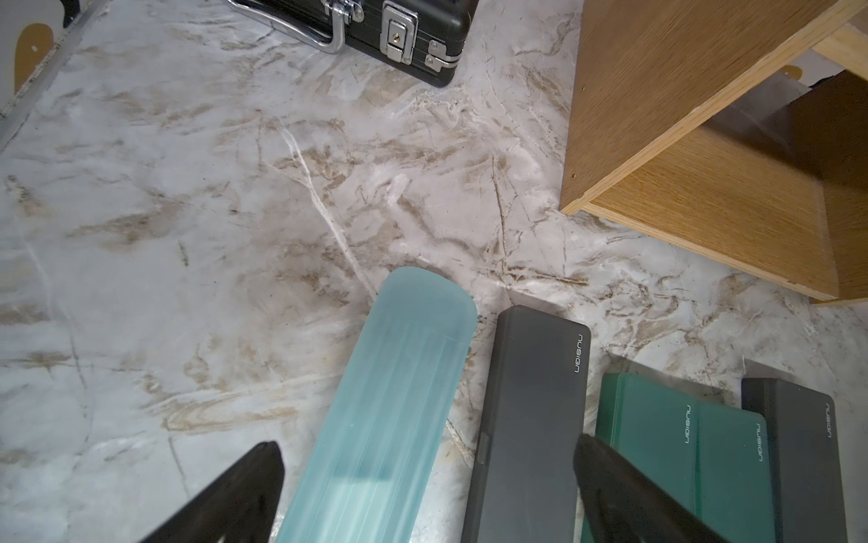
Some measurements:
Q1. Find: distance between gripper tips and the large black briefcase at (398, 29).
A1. Roughly 270mm.

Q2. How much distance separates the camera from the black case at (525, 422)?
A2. Roughly 212mm.

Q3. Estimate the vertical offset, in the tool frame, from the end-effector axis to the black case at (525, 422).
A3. Down 89mm.

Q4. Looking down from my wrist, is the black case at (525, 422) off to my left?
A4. No.

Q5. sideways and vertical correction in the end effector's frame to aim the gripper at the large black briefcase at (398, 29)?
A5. Left 23mm; up 144mm.

